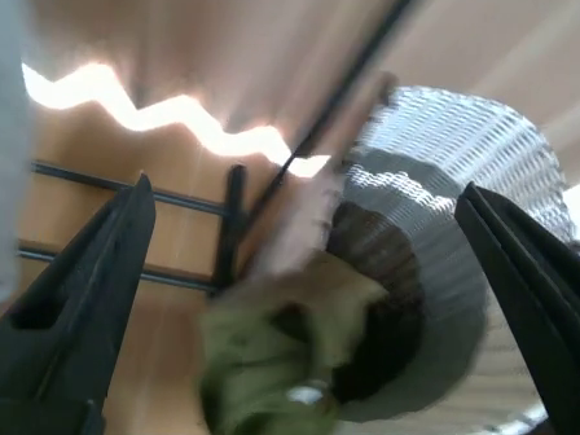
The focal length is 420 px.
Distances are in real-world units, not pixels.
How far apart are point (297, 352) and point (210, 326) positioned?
10.5 centimetres

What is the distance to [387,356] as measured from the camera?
2.550 ft

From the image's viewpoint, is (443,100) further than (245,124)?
No

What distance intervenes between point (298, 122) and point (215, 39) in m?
0.271

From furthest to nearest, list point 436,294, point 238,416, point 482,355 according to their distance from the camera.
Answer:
point 436,294
point 482,355
point 238,416

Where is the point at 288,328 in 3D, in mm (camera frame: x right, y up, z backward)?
(-1, -95, -361)

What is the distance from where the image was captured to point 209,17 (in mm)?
722

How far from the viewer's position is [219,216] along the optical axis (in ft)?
2.889

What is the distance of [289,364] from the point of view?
35.6 centimetres

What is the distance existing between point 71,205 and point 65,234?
58mm

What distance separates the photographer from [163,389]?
27.71 inches

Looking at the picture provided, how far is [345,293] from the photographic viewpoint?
13.76 inches

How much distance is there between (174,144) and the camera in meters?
0.890

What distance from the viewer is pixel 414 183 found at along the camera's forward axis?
0.785m

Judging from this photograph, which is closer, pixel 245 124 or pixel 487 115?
pixel 487 115

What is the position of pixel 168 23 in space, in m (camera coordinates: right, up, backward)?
(-0.217, 0.348, -0.742)

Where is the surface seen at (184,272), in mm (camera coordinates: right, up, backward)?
(-203, -107, -808)

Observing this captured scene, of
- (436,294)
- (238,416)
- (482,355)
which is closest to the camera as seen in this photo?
(238,416)

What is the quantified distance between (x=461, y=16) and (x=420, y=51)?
82 millimetres

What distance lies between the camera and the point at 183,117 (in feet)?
3.006

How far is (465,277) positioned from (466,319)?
0.246 ft

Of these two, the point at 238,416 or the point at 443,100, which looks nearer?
the point at 238,416

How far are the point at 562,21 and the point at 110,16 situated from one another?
2.450 feet
